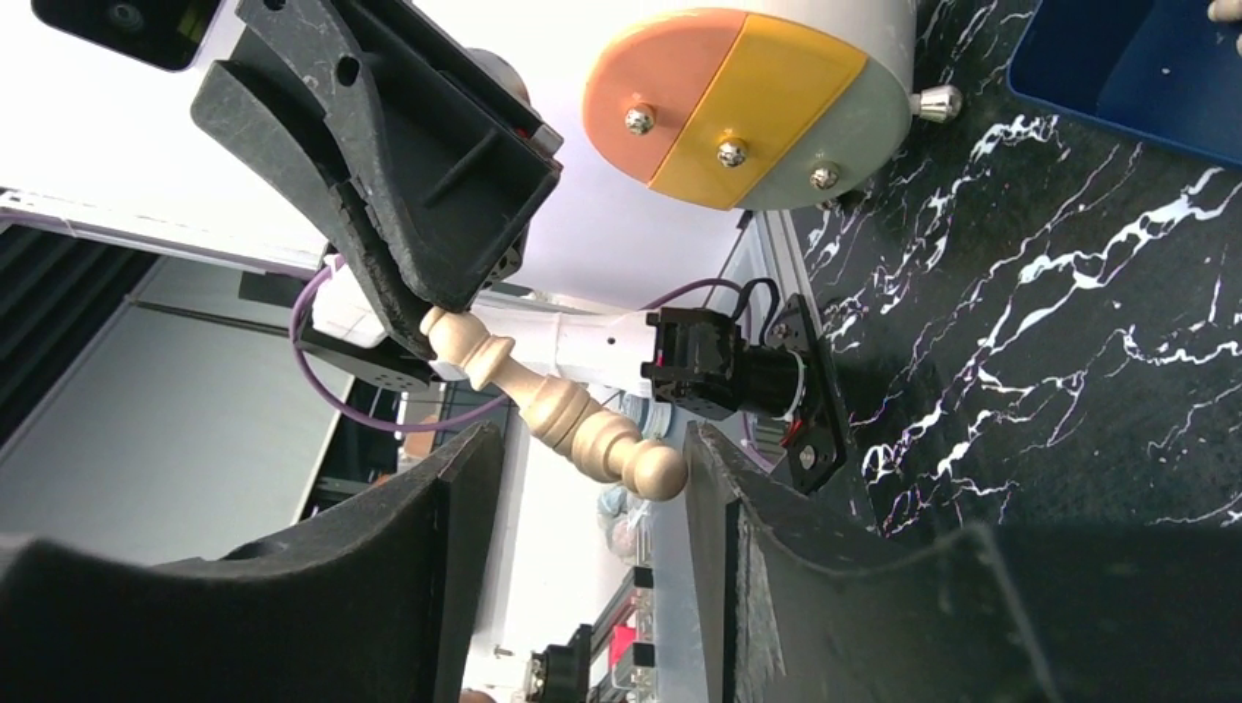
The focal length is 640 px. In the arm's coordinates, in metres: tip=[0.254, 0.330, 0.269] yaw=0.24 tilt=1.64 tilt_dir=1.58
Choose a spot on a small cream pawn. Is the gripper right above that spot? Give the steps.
Small cream pawn: at (592, 435)
Going straight down, the gripper lands at: (588, 433)
Error right in the picture ≈ 0.002 m
Error up in the picture ≈ -0.004 m
Picture right, in the arm's axes = (cos(yaw), sin(yaw)) = (cos(0.24), sin(0.24)) = (0.971, 0.238)
Picture up, in the arm's axes = (-sin(yaw), cos(yaw)) = (-0.238, 0.971)
Move = error right * picture right + error up * picture up = 0.002 * (0.971, 0.238) + (-0.004) * (-0.238, 0.971) = (0.003, -0.003) m
Goal = tip + move = (0.254, 0.330) + (0.003, -0.003) = (0.257, 0.327) m
Length of the move = sqrt(0.003^2 + (-0.003)^2) = 0.004 m
Lined up (within 0.02 m)? 0.004 < 0.02, so yes
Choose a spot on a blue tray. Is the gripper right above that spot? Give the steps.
Blue tray: at (1124, 62)
Going straight down, the gripper lands at: (588, 433)
Error right in the picture ≈ 0.110 m
Error up in the picture ≈ 0.226 m
Picture right, in the arm's axes = (cos(yaw), sin(yaw)) = (cos(0.24), sin(0.24)) = (0.971, 0.238)
Picture up, in the arm's axes = (-sin(yaw), cos(yaw)) = (-0.238, 0.971)
Move = error right * picture right + error up * picture up = 0.110 * (0.971, 0.238) + 0.226 * (-0.238, 0.971) = (0.053, 0.246) m
Goal = tip + move = (0.254, 0.330) + (0.053, 0.246) = (0.307, 0.576) m
Length of the move = sqrt(0.053^2 + 0.246^2) = 0.252 m
Lined up (within 0.02 m)? 0.252 >= 0.02, so no
